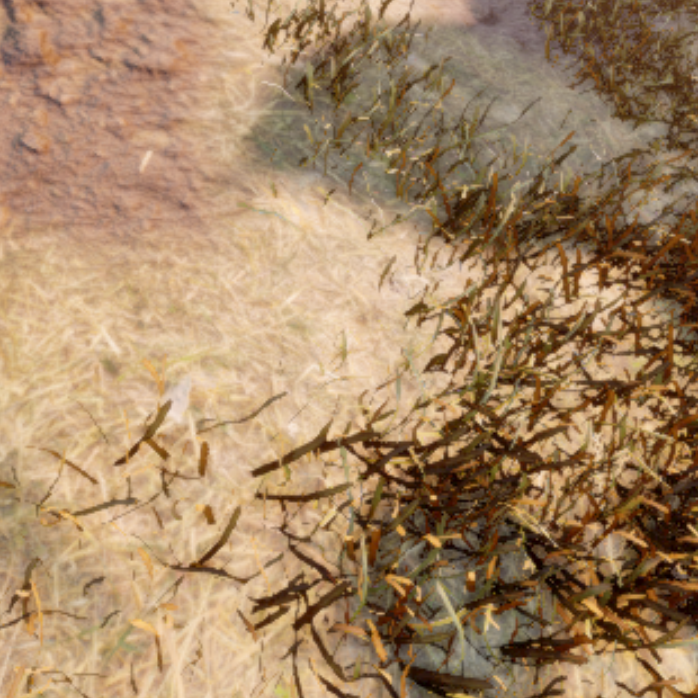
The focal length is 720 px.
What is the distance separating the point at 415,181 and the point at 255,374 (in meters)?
1.87

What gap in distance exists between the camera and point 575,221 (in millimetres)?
4457

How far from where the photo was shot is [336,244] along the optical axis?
13.3ft

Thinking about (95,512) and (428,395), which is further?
(428,395)

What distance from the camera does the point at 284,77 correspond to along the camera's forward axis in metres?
4.59

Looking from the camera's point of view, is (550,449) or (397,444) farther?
(550,449)

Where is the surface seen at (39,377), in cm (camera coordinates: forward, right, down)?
(307, -132, 10)

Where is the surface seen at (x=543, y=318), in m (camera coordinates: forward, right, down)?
(4.22, 1.12, -0.20)

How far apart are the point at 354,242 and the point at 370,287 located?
1.04 ft

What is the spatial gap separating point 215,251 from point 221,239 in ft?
0.30

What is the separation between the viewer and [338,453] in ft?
11.0

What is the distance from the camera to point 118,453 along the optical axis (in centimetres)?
302

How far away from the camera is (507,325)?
160 inches

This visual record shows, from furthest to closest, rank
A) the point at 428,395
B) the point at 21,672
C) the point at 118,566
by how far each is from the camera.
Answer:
the point at 428,395
the point at 118,566
the point at 21,672

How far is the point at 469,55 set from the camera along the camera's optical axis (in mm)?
5674

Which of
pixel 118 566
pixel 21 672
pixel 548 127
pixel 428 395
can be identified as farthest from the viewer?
pixel 548 127

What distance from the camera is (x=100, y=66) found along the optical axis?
420 centimetres

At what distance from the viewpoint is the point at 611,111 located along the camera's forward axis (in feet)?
19.6

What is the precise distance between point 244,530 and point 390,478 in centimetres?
65

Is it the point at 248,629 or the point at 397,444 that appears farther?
the point at 397,444

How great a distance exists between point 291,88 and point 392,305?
5.93ft

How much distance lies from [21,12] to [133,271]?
7.08 ft

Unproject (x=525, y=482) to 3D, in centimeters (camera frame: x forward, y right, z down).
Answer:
(342, 79, 57)
